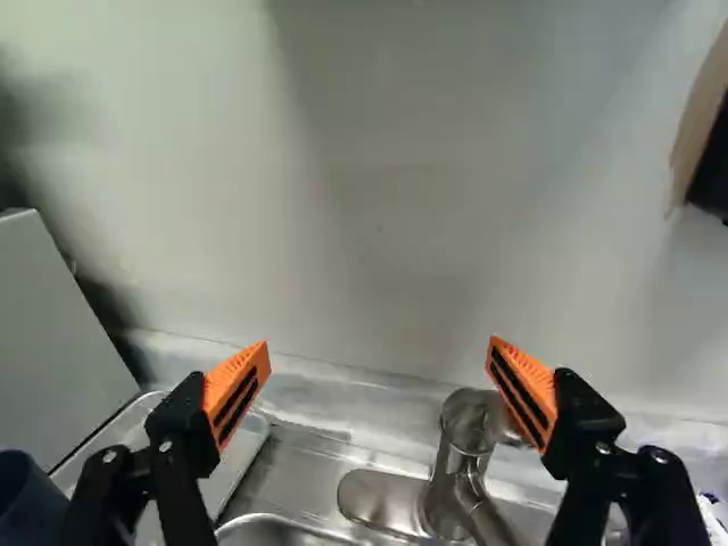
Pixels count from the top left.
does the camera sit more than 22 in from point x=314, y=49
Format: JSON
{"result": false}
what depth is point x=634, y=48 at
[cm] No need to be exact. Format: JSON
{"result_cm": 17}
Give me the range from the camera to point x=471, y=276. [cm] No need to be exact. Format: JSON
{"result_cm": 28}
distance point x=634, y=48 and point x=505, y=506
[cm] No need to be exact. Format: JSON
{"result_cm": 45}
